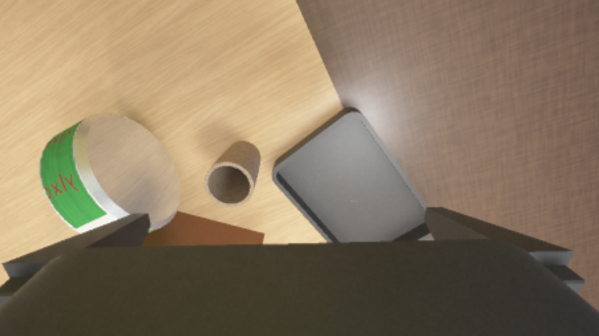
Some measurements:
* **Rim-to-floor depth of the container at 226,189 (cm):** 5.0
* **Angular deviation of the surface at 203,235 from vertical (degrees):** 0
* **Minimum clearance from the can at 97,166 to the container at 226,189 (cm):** 3.6
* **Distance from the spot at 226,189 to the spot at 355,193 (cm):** 10.6
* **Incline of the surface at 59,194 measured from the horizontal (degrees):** 15
